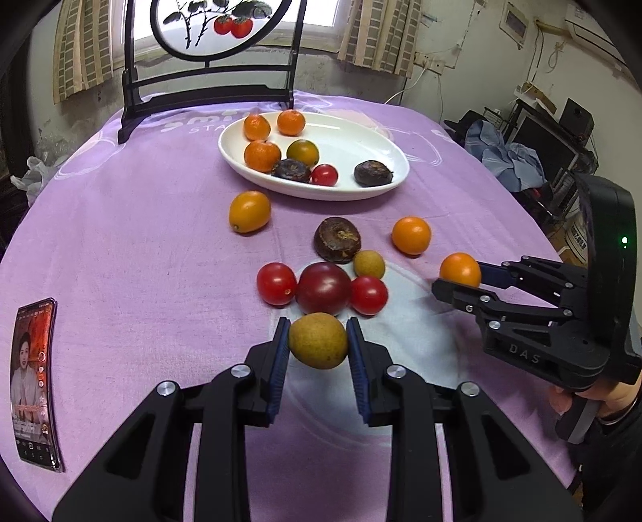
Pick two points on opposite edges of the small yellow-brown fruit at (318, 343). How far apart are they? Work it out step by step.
Real size ≈ 2.6 cm
Edges: (318, 312), (318, 369)
Size in the image = 369 - 312 = 57 px
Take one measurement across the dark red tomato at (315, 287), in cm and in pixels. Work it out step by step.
Real size ≈ 3.6 cm
Edges: (297, 287), (351, 289)
Size in the image = sqrt((351 - 297)^2 + (289 - 287)^2) = 54 px
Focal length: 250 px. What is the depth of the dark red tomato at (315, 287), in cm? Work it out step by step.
Distance from the camera = focal length * real size / size in the image = 250 * 3.6 / 54 = 16.7 cm
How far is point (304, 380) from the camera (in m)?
0.148
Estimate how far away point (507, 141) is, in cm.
107.7
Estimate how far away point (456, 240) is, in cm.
26.9
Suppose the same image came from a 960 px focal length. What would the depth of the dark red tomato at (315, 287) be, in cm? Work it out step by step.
Distance from the camera = focal length * real size / size in the image = 960 * 3.6 / 54 = 64.0 cm
